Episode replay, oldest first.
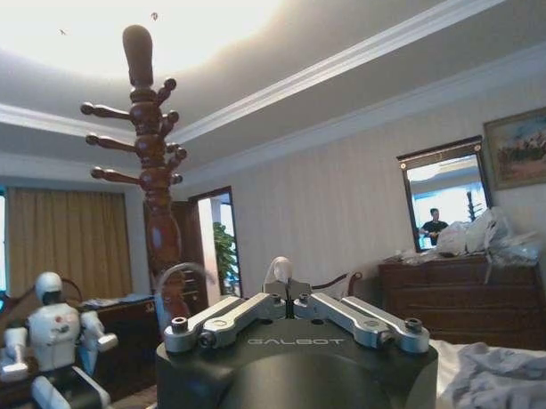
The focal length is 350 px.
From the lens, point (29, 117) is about 3.14 m away.
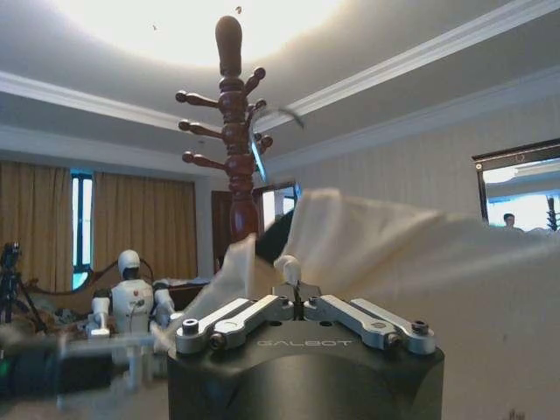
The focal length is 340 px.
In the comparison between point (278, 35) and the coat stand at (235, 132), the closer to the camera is the coat stand at (235, 132).
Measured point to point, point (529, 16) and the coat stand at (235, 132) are 2.37 m apart.
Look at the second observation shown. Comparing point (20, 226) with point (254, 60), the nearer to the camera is point (254, 60).
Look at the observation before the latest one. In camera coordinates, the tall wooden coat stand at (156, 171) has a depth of 0.93 m.
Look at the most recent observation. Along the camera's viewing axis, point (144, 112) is 3.62 m out.
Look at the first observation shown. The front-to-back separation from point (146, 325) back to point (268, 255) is 1.36 m.
